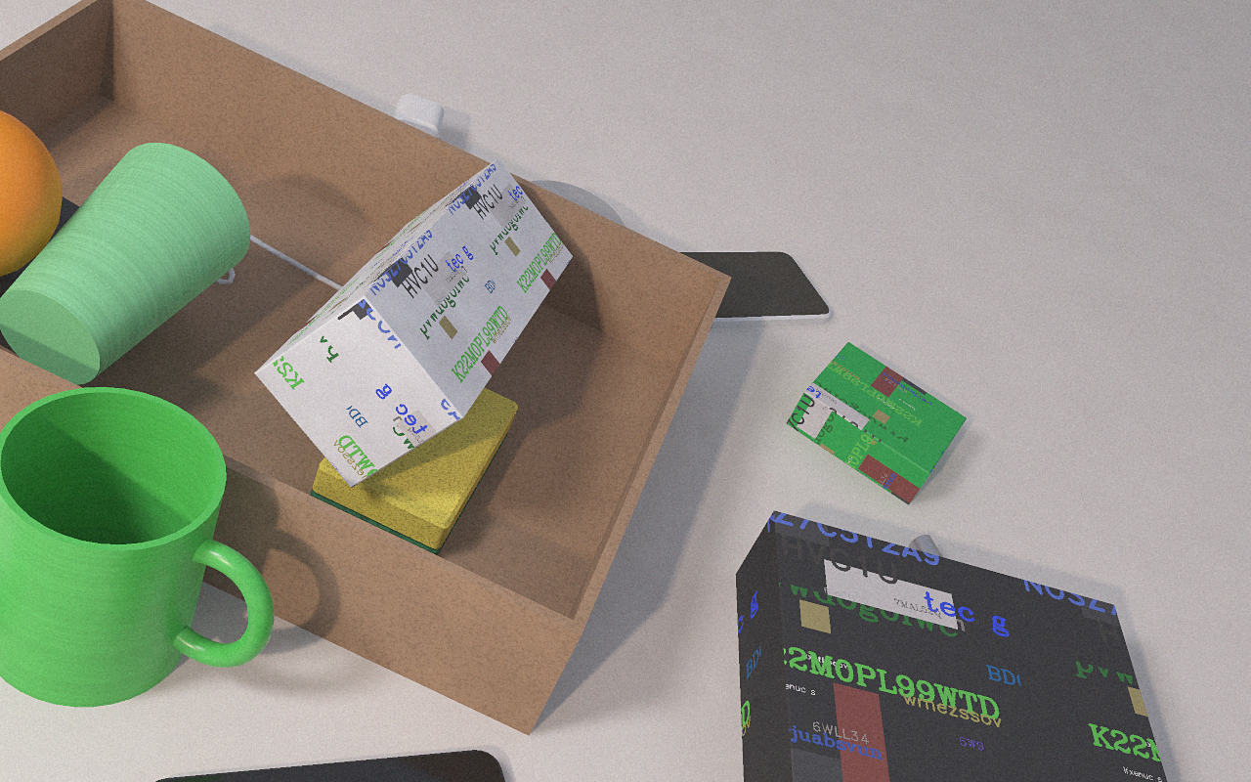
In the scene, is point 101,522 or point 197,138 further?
point 197,138

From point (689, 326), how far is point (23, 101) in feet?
1.29

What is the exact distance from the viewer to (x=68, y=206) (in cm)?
74.2

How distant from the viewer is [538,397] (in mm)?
815

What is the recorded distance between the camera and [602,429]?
814 mm

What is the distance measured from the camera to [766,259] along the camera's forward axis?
3.258 feet

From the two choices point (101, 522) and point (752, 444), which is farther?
point (752, 444)

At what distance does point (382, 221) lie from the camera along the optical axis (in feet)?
2.87

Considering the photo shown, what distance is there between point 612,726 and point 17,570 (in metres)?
0.27

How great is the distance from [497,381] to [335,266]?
0.394 ft

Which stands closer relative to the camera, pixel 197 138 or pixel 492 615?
pixel 492 615

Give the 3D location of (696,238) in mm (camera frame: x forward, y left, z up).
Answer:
(998, -49, 106)

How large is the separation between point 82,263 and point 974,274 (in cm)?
67.9

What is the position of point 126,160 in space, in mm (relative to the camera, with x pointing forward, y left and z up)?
(698, 241, 111)

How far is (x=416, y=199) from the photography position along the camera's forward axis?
86.0 cm

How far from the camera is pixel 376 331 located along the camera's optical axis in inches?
24.77

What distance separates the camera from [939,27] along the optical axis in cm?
143.1
